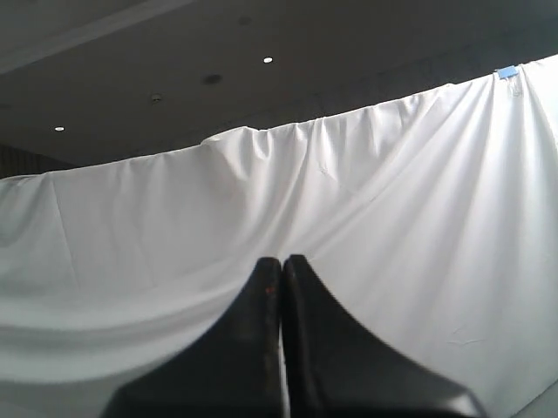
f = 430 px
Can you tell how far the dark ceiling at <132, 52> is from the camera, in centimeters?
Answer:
Roughly 237.5 cm.
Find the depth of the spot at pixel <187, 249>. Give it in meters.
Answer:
Roughly 0.649 m.
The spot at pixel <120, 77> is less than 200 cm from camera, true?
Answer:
No.
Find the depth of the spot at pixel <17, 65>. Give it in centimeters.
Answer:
Roughly 235.3 cm.
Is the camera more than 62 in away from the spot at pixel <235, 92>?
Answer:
Yes.
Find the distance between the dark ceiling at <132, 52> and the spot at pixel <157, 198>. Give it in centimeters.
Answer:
Roughly 196.1 cm.
